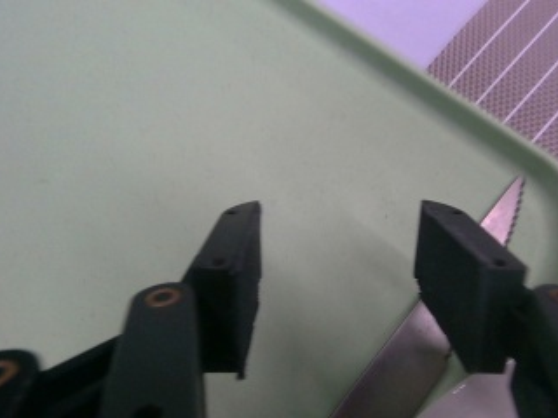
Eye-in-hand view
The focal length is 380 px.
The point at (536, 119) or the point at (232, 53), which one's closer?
Closer: the point at (536, 119)

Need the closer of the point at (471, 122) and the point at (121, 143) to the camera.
It looks like the point at (471, 122) is nearer.

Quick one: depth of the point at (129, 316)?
The depth is 6.6 cm.

